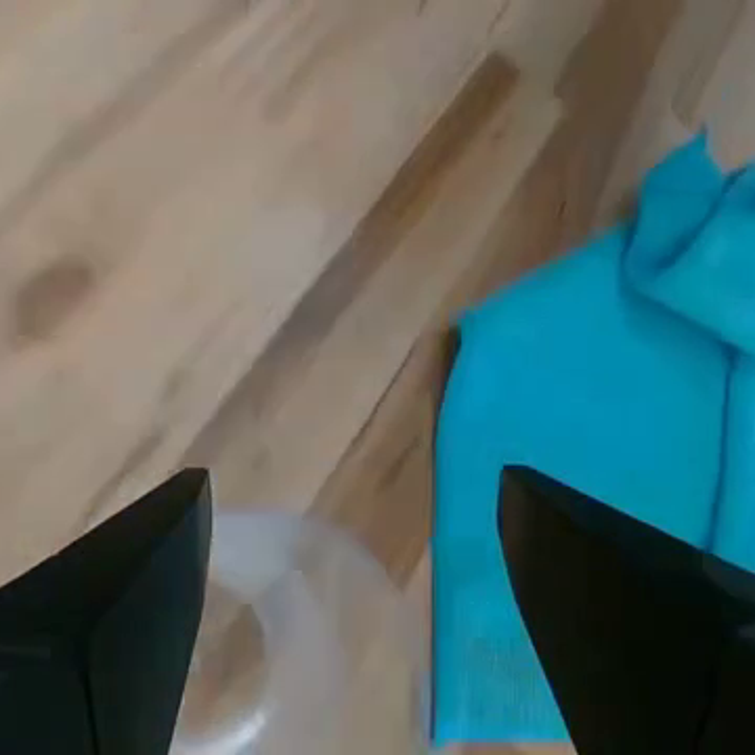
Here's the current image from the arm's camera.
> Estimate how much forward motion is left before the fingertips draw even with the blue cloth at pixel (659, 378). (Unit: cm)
About 17.5 centimeters.
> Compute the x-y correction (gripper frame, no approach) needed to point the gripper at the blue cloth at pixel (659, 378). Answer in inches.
You'd move 5.6 inches to the right and 1.8 inches down.
